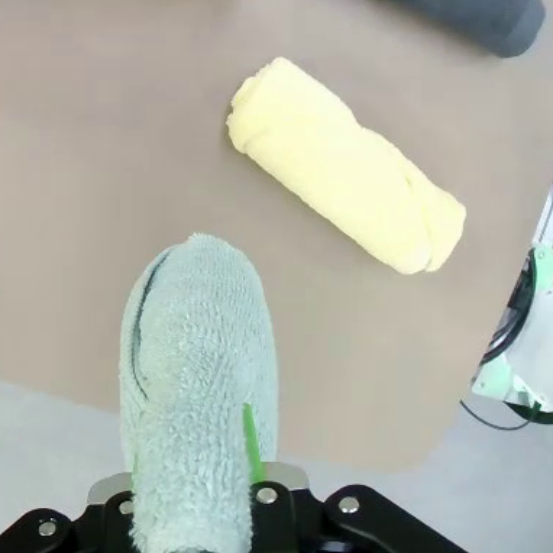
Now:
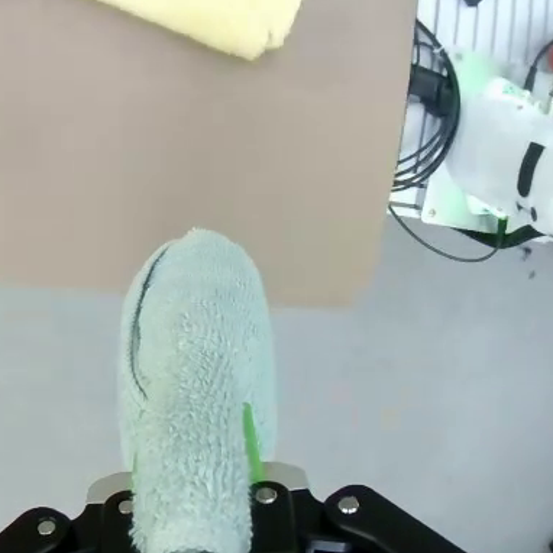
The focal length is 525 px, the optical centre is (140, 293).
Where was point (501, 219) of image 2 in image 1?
[539, 402]
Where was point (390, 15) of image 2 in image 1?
[513, 239]
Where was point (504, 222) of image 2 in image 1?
[540, 404]
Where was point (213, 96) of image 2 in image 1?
[349, 287]
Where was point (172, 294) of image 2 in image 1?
moved
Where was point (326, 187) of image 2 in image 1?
[417, 378]
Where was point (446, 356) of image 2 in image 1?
[438, 469]
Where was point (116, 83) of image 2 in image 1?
[265, 257]
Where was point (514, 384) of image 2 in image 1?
[494, 500]
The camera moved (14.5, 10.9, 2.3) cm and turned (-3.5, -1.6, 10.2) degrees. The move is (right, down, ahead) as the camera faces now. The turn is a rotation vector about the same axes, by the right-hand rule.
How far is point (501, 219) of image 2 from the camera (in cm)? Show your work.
Match in image 1: (539, 402)
Lens distortion: too large to triangulate
Depth ≈ 57.1 cm
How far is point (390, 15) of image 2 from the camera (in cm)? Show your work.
Match in image 1: (513, 239)
Lens distortion: too large to triangulate
Depth ≈ 40.3 cm
